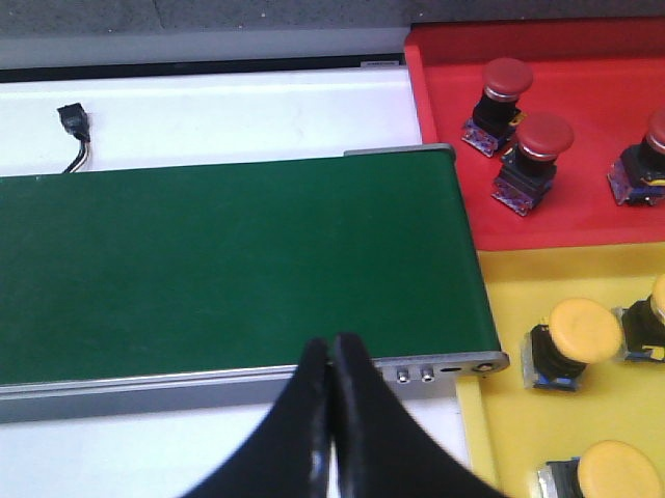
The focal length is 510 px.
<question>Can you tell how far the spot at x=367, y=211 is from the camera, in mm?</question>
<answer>336 millimetres</answer>
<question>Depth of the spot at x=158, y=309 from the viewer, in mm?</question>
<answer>302 millimetres</answer>
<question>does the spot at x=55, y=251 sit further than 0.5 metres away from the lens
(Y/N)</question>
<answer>N</answer>
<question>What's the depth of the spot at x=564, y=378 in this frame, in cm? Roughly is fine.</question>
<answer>31 centimetres</answer>
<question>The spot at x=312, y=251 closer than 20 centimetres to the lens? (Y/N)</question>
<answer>N</answer>
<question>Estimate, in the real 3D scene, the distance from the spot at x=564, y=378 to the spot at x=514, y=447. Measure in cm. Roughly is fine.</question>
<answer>5 centimetres</answer>
